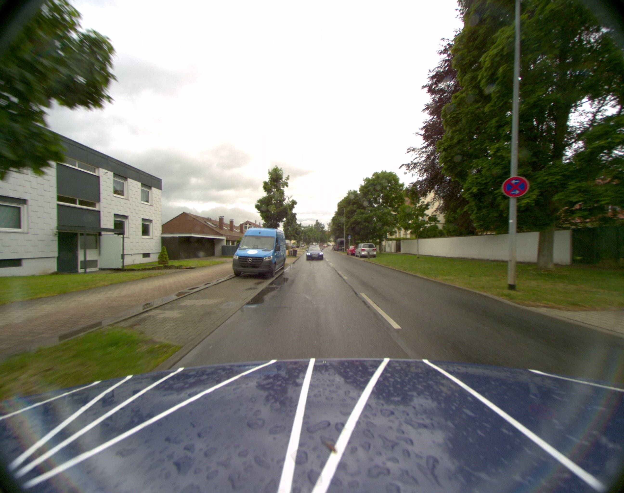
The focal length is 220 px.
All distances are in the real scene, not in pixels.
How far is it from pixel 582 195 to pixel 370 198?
21.6 m

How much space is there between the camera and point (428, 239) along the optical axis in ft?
85.0

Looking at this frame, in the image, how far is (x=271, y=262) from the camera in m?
10.5

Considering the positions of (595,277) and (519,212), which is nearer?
(519,212)

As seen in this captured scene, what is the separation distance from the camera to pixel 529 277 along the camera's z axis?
347 inches

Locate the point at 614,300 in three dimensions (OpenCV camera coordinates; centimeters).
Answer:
(768, 131, 558)

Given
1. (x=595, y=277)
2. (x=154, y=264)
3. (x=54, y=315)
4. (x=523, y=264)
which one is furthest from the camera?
(x=154, y=264)

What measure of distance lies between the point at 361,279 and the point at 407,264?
23.5 ft

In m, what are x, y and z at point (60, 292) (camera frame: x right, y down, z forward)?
(-7.91, 1.35, 6.86)

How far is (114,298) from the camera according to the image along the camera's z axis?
6.63 meters

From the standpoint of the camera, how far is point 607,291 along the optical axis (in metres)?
6.39

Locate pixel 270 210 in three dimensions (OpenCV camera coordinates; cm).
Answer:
(-314, -280, 1610)

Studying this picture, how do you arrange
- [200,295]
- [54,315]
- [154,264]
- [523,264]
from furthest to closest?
[154,264] → [523,264] → [200,295] → [54,315]

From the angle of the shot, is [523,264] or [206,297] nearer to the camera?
[206,297]

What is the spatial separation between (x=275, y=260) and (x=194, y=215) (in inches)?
1163

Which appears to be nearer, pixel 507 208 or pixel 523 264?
pixel 507 208

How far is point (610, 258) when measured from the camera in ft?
33.0

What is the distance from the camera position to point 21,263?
10.1 meters

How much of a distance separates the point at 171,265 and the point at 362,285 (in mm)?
13773

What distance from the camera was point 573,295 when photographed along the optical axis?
20.3 ft

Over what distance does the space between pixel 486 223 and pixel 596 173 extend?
314 cm

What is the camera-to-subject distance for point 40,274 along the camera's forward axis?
1080 cm

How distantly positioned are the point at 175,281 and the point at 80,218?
849 centimetres
